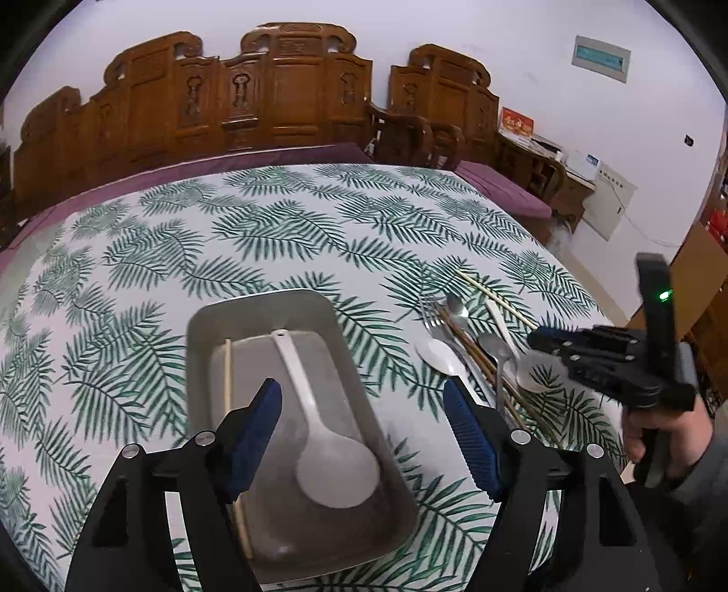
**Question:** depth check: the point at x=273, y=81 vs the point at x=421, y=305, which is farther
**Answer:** The point at x=273, y=81

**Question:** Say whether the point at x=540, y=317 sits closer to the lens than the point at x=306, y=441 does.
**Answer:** No

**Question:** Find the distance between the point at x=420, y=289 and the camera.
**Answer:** ~34.3 cm

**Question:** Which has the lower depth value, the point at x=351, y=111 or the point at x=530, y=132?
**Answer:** The point at x=351, y=111

